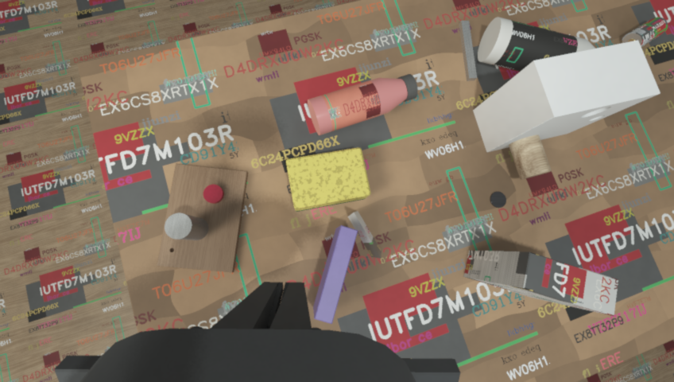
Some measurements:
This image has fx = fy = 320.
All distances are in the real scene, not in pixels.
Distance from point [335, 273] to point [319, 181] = 3.9 in
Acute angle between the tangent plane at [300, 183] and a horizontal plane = 0°
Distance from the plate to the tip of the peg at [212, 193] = 0.3 in
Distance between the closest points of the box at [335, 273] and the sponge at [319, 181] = 1.1 in
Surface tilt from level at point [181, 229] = 0°
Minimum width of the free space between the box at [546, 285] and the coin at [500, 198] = 2.4 in
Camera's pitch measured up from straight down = 11°
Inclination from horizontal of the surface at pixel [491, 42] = 90°
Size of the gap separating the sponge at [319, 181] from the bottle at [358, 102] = 1.0 in
